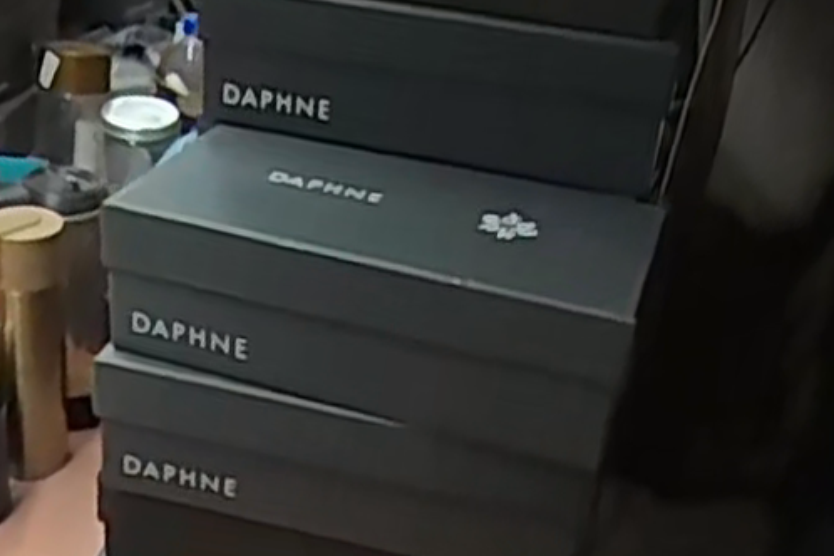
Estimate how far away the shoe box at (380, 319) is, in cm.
70.1
